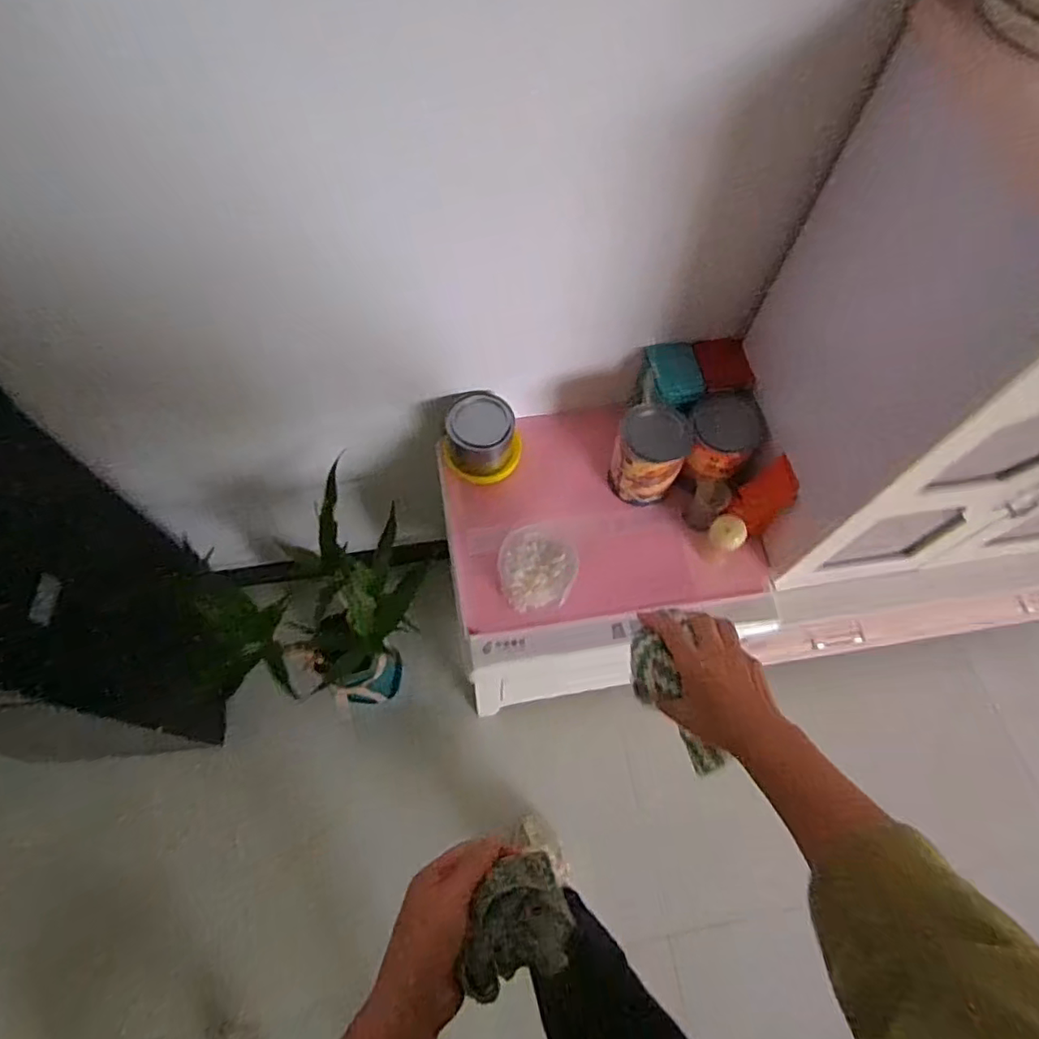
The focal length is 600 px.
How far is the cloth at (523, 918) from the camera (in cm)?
40.4
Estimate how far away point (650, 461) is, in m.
0.827
